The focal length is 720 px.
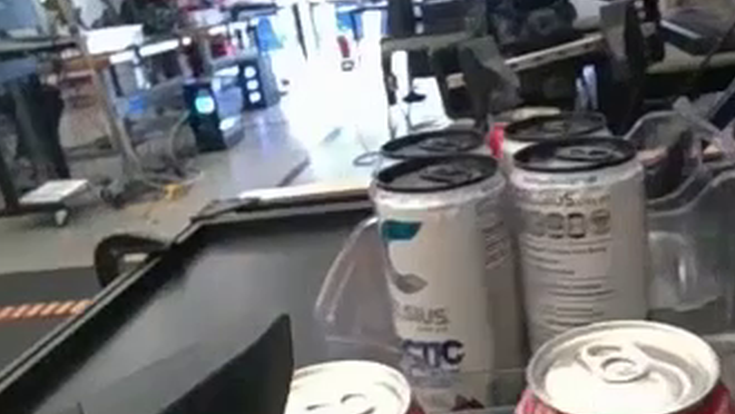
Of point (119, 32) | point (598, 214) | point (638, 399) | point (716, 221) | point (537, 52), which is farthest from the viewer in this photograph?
point (119, 32)

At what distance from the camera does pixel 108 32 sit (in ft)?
16.424

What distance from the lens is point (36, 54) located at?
4.770 meters

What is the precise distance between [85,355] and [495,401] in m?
0.389

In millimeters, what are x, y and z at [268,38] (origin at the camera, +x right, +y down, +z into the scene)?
(-723, -1285, 5734)

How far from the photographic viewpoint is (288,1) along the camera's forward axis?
561.5 centimetres

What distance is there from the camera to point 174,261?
2.484 feet

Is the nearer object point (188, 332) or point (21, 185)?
point (188, 332)

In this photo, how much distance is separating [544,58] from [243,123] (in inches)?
221.12

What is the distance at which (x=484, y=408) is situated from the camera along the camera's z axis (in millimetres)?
310

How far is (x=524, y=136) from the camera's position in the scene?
1.140ft

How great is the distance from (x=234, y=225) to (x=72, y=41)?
4401 mm

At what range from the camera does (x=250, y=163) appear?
16.557 ft

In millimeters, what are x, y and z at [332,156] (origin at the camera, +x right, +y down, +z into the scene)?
(-201, -328, 4850)

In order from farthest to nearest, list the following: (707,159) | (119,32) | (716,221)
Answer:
1. (119,32)
2. (707,159)
3. (716,221)

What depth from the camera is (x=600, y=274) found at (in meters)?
0.285

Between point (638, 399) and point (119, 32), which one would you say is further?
point (119, 32)

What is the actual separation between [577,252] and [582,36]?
1.090 ft

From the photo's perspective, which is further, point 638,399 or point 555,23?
point 555,23

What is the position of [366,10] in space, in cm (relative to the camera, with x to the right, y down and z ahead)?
(1.5, -147.6, 550.0)

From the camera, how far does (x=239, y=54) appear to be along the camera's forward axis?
5.677m

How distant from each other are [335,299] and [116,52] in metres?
4.974

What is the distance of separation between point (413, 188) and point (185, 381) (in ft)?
0.725
